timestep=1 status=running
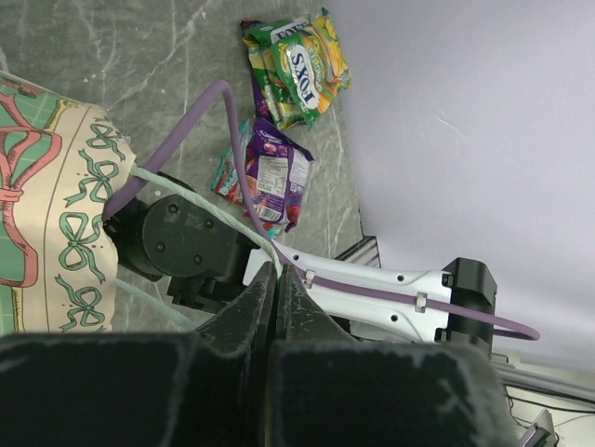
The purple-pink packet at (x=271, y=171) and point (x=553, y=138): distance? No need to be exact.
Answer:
approximately 50 cm
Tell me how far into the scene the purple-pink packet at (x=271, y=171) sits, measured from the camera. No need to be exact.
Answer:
approximately 53 cm
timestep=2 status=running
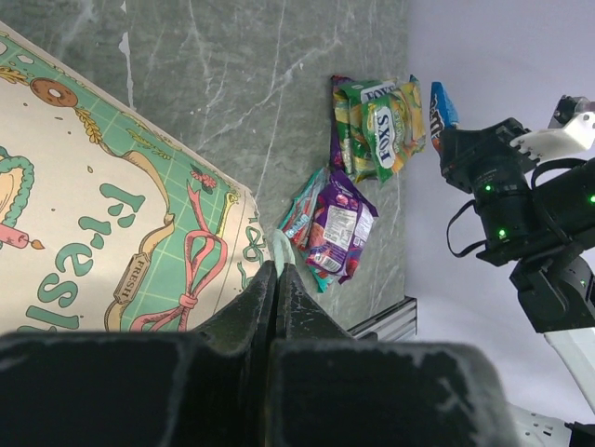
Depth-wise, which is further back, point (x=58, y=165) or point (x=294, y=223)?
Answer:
point (x=294, y=223)
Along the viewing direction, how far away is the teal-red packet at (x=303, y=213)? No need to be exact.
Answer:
approximately 54 cm
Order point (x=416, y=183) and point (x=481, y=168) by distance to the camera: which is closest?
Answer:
point (x=481, y=168)
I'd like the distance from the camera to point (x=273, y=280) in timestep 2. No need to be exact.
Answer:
approximately 12 cm
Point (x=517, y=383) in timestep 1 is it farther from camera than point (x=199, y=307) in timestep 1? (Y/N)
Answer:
Y
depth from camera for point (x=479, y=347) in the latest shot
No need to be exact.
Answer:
approximately 80 cm
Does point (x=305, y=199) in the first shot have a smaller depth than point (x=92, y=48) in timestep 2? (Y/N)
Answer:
N
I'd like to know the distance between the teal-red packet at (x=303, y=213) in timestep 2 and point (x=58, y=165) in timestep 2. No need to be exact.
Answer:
approximately 38 cm
